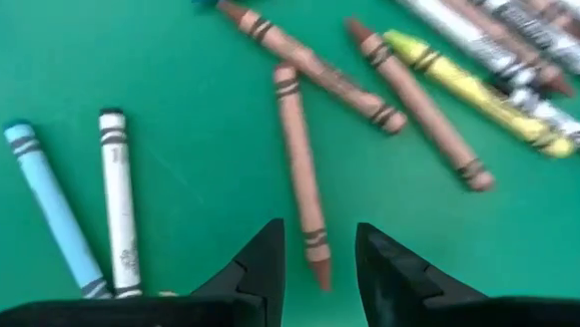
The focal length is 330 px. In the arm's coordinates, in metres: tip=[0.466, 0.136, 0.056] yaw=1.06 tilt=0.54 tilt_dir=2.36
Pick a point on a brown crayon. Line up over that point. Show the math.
Brown crayon: at (303, 171)
Going straight down, the gripper lands at: (307, 237)
Gap right in the image ≈ -0.002 m
Gap up in the image ≈ 0.026 m
Image right, in the arm's axes = (cos(yaw), sin(yaw)) = (cos(1.06), sin(1.06)) = (0.489, 0.872)
Image up, in the arm's axes = (-sin(yaw), cos(yaw)) = (-0.872, 0.489)
Move = gap right × image right + gap up × image up = -0.002 × (0.489, 0.872) + 0.026 × (-0.872, 0.489) = (-0.024, 0.011) m
New position = tip + move = (0.466, 0.136) + (-0.024, 0.011) = (0.442, 0.147) m
Length of the move = √((-0.024)² + 0.011²) = 0.026 m
Lined up already (within 0.02 m)? 0.026 ≥ 0.02, so no
